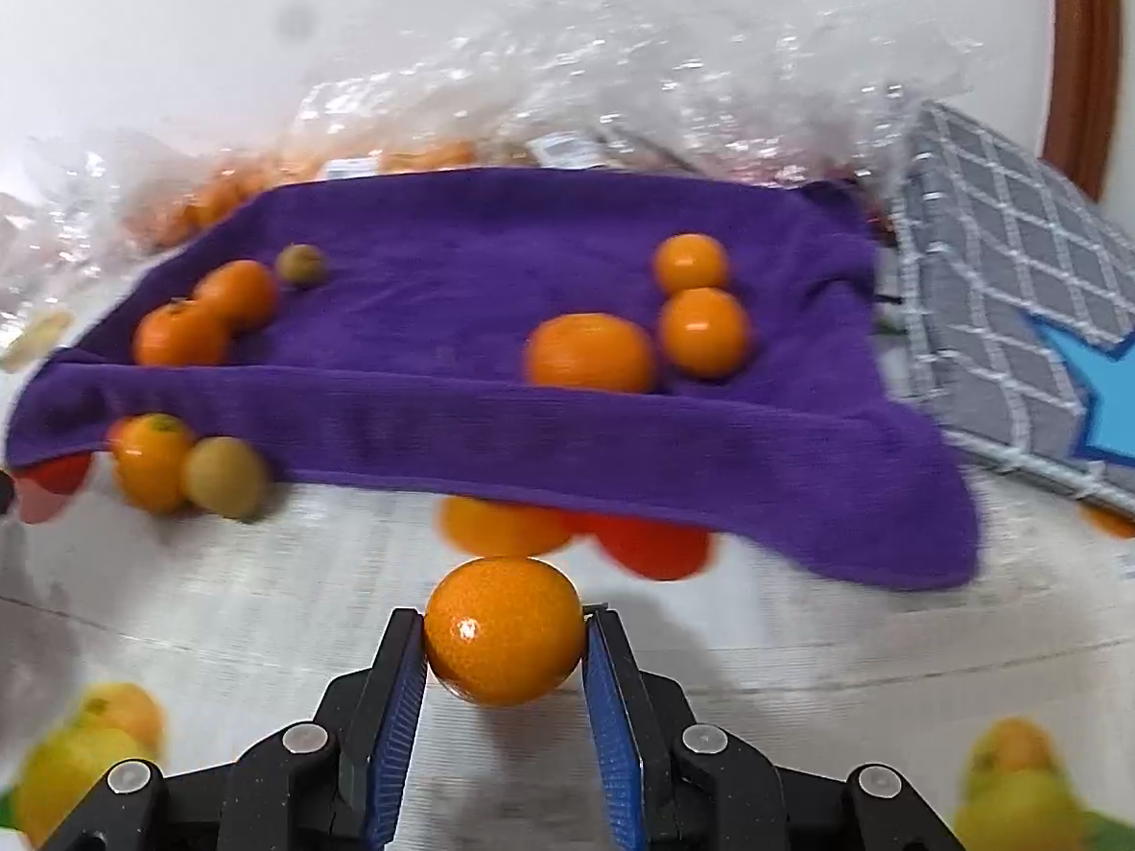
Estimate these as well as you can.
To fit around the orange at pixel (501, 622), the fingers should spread 31 millimeters.
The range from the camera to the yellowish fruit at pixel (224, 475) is 172 millimeters.
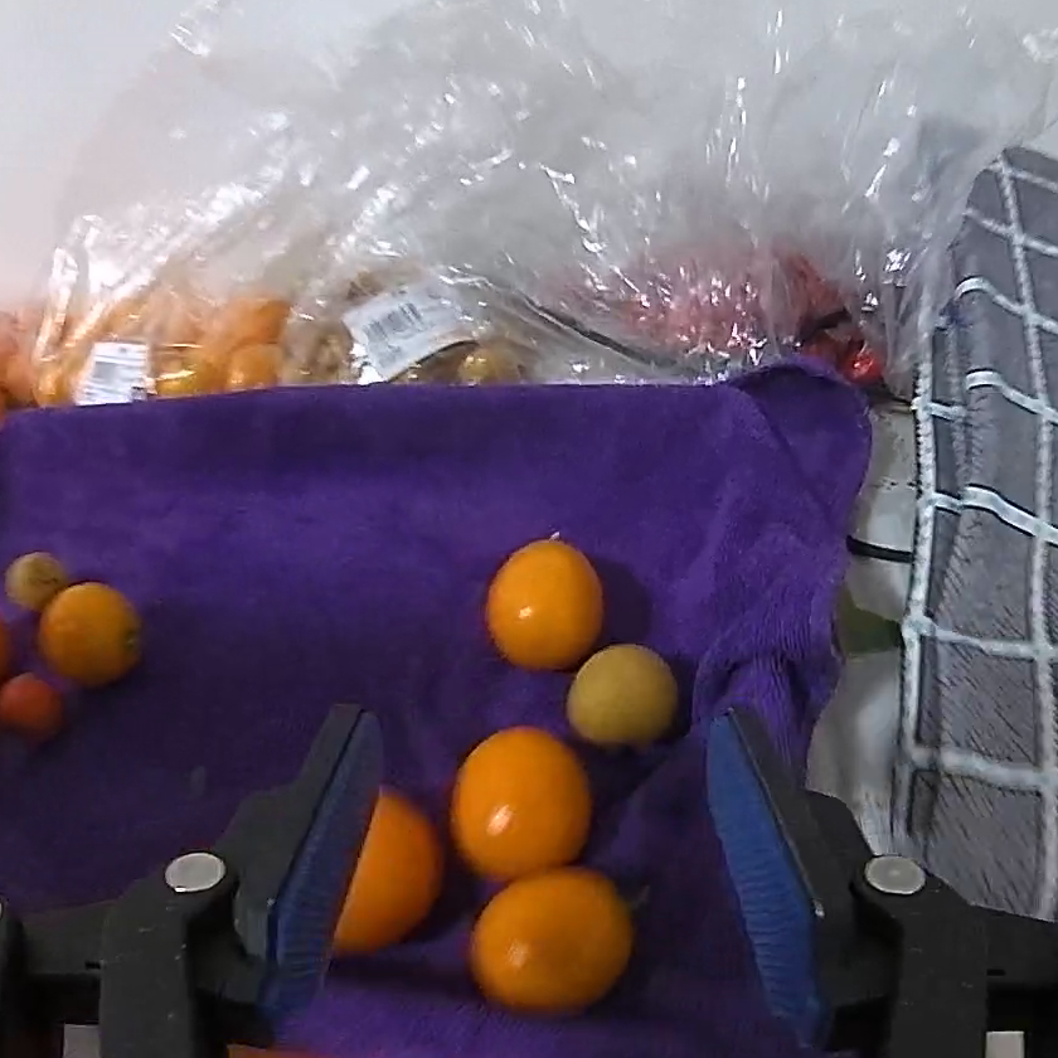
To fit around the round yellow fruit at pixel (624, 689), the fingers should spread 28 millimeters.
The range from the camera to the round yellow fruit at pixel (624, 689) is 187 millimeters.
